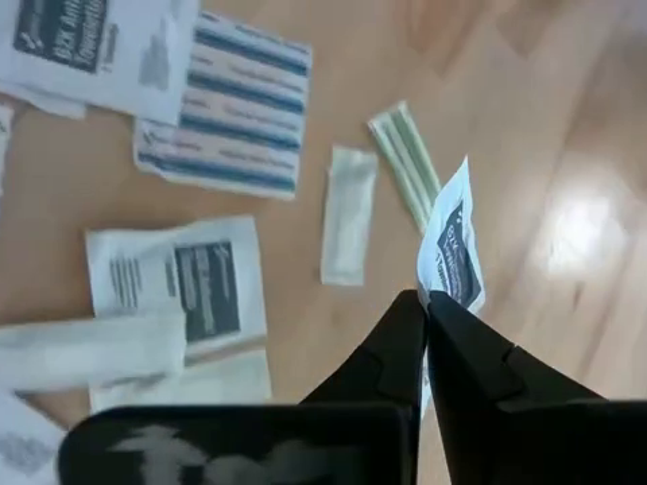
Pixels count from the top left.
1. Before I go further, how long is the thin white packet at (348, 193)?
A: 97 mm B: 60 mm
B
